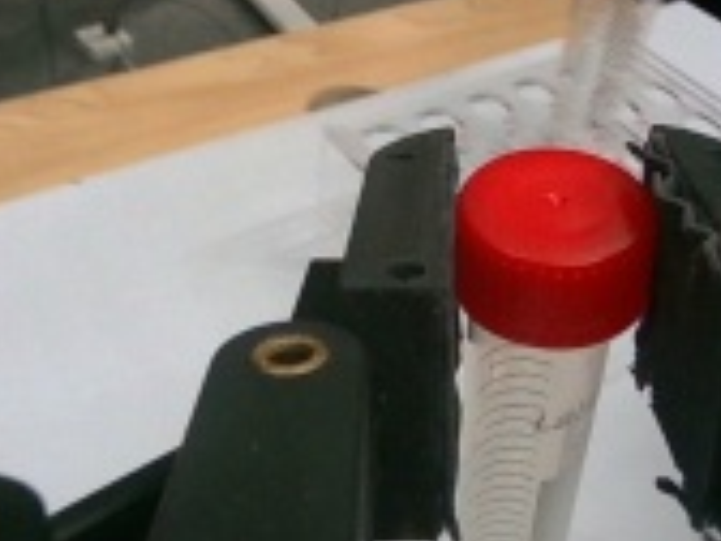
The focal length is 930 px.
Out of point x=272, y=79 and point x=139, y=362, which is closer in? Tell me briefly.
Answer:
That's point x=139, y=362.
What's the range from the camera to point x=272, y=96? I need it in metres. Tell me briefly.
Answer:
Close to 0.498 m.
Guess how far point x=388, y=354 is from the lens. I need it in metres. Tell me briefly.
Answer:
It's 0.070 m away.
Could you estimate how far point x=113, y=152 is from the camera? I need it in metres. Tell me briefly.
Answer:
Approximately 0.455 m.
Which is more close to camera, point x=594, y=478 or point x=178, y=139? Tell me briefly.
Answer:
Looks like point x=594, y=478.
